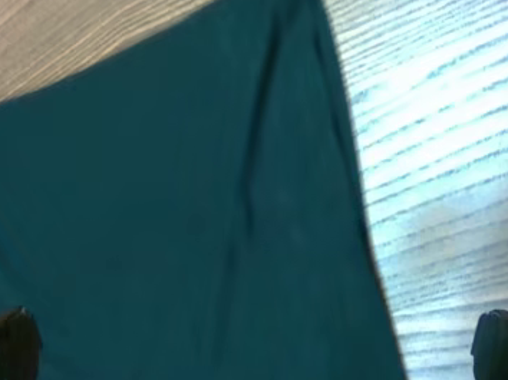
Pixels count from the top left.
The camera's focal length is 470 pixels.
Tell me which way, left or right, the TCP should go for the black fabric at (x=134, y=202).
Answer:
That's left.
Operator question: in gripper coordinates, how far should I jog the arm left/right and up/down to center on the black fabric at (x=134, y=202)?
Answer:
Shift 0.087m to the left and 0.091m down.
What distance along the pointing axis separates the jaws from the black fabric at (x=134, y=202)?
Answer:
About 0.215m.
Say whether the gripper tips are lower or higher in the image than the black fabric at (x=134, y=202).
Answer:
In the image, the gripper tips appear lower than the black fabric at (x=134, y=202).
